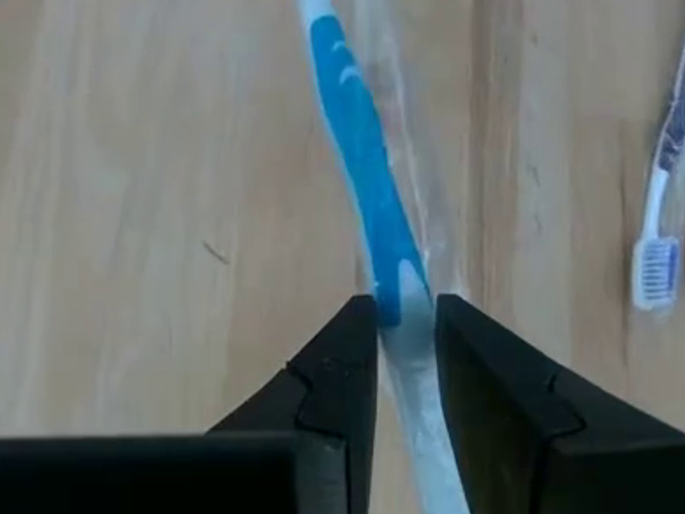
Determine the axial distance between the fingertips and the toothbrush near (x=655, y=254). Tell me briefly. Looks like 12.4 centimetres.
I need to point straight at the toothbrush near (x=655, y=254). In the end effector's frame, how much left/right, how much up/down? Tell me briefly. Move 11.9 centimetres to the right and 4.2 centimetres down.
